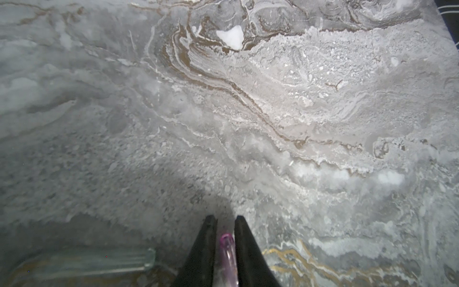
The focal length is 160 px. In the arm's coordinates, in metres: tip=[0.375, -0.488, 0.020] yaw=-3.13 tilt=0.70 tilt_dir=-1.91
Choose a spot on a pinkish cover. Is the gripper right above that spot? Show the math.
Pinkish cover: pixel (227, 250)
Going straight down, the gripper lands at: (225, 226)
Error right in the image ≈ 0.001 m
Error up in the image ≈ -0.013 m
Image right, in the arm's axes = (cos(yaw), sin(yaw)) = (cos(-3.13), sin(-3.13)) = (-1.000, -0.012)
Image up, in the arm's axes = (-sin(yaw), cos(yaw)) = (0.012, -1.000)
Move = error right · image right + error up · image up = 0.001 · (-1.000, -0.012) + (-0.013) · (0.012, -1.000) = (-0.001, 0.013) m
Goal = tip + move = (0.375, -0.488) + (-0.001, 0.013) = (0.374, -0.475) m
Distance to move = √((-0.001)² + 0.013²) = 0.013 m
Lined up (within 0.02 m)? 0.013 < 0.02, so yes
